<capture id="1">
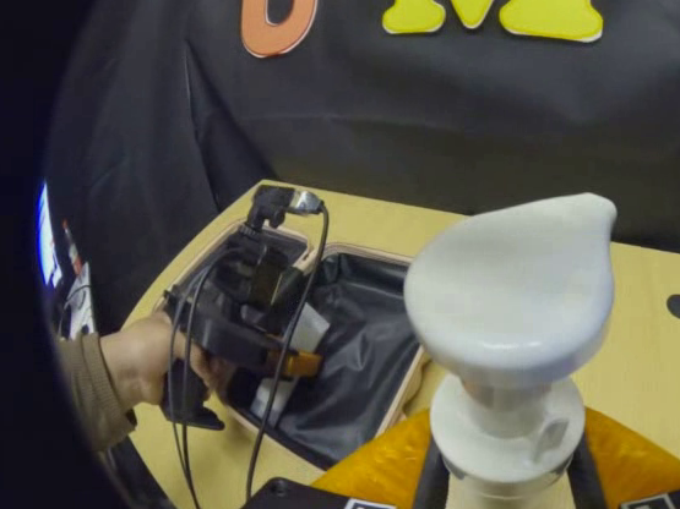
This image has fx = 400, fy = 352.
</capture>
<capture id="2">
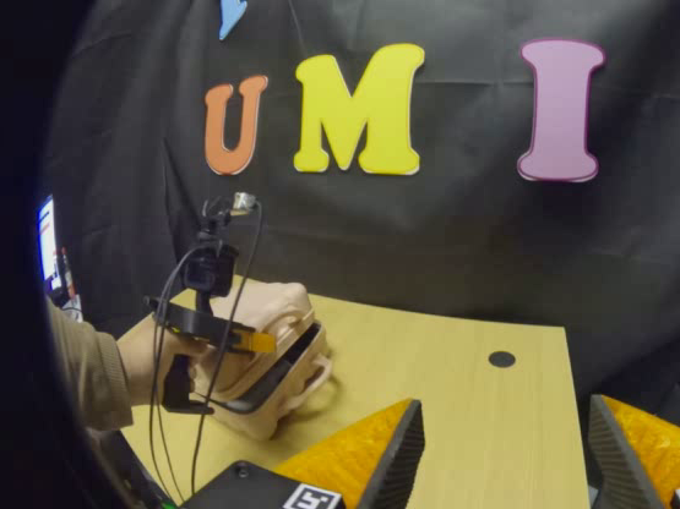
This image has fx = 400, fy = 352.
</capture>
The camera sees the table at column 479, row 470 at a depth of 488 millimetres.
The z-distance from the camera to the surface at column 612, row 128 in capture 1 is 491 millimetres.
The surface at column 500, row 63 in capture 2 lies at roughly 679 millimetres from the camera.
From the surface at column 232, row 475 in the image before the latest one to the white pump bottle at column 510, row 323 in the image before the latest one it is 465 millimetres.
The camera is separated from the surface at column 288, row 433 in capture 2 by 623 millimetres.
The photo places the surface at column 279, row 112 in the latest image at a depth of 985 millimetres.
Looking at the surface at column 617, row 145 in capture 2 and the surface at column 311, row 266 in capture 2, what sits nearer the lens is the surface at column 617, row 145 in capture 2.
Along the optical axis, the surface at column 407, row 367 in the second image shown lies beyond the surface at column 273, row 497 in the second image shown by 681 millimetres.
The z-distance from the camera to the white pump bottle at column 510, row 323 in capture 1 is 64 millimetres.
